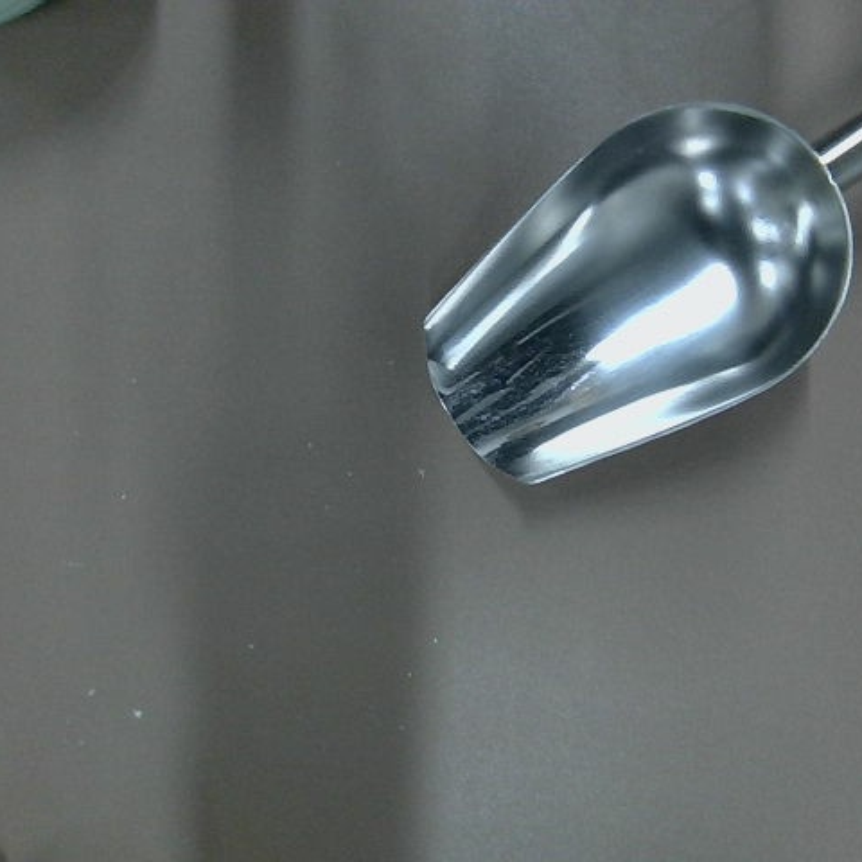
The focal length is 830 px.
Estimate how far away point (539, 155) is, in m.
0.31
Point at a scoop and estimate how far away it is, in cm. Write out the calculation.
Position in the image: (672, 277)
Endpoints: (704, 103), (815, 346)
Size in pixels = sqrt((815 - 704)^2 + (346 - 103)^2) = 267 px
Physical size: about 8.7 cm
Depth = focal length * physical size / size in pixels = 830 * 8.7 / 267 = 27.0 cm
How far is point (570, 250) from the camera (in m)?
0.29
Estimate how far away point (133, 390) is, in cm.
31.6
